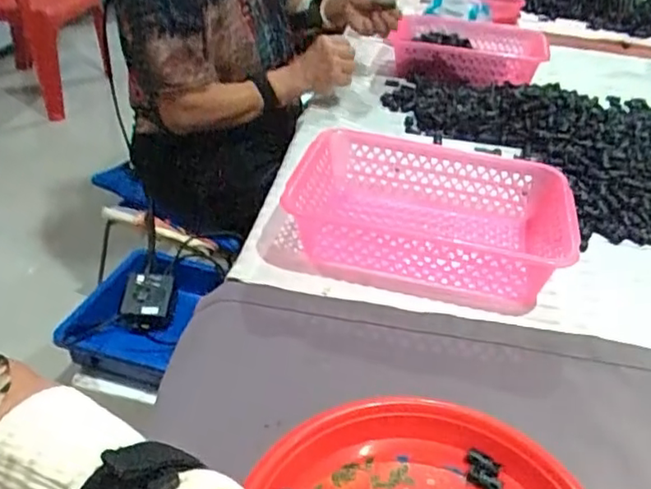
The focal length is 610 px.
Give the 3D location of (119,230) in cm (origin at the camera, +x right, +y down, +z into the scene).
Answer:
(-39.5, -2.7, 119.3)

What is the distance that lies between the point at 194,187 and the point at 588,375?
0.758m

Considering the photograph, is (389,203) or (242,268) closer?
(242,268)

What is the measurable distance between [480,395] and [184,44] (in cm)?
66.3

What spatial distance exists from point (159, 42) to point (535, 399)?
0.722 meters

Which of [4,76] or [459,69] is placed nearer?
[459,69]

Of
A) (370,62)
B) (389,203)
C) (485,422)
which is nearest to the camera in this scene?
(485,422)

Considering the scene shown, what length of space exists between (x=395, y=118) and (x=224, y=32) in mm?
318

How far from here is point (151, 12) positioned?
36.04 inches

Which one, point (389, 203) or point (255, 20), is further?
point (255, 20)

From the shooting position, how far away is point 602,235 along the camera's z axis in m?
0.769

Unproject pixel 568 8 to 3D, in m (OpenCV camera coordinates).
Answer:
(0.679, -0.657, 1.693)

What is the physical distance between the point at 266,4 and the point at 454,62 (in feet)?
1.203

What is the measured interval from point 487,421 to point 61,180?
1.857 m

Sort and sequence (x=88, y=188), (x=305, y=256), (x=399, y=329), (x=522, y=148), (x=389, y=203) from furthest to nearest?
(x=88, y=188)
(x=522, y=148)
(x=389, y=203)
(x=305, y=256)
(x=399, y=329)

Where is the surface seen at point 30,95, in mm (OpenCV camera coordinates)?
(-982, -495, 2097)

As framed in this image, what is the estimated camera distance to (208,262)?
1103 millimetres

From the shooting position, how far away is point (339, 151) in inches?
31.94

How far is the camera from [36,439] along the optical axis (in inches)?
10.64

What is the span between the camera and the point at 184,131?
3.173 feet

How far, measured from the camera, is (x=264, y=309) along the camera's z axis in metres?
0.606

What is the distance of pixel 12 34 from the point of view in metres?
2.064

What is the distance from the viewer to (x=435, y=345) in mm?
588
